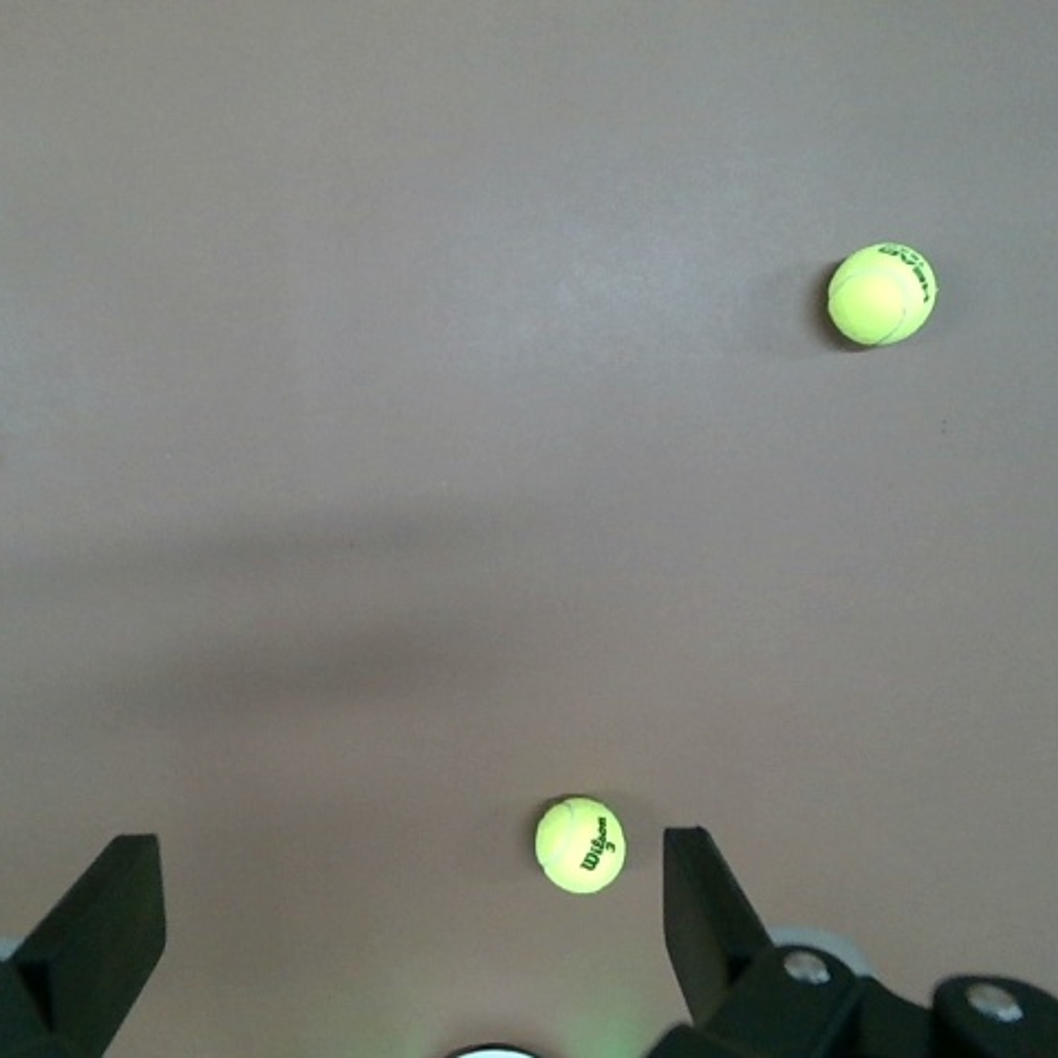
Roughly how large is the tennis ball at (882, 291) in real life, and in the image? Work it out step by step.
Real size ≈ 6.6 cm
Edges: (882, 243), (882, 344)
Size in pixels = 344 − 243 = 101 px
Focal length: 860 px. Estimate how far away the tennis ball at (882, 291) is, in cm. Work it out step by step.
Depth = focal length × real size ÷ size in pixels = 860 × 6.6 ÷ 101 = 56.2 cm
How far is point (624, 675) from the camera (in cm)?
66.3
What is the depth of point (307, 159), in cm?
60.0
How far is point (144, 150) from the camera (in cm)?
60.1
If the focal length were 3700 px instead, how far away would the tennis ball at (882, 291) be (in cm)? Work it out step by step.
Depth = focal length × real size ÷ size in pixels = 3700 × 6.6 ÷ 101 = 241.8 cm
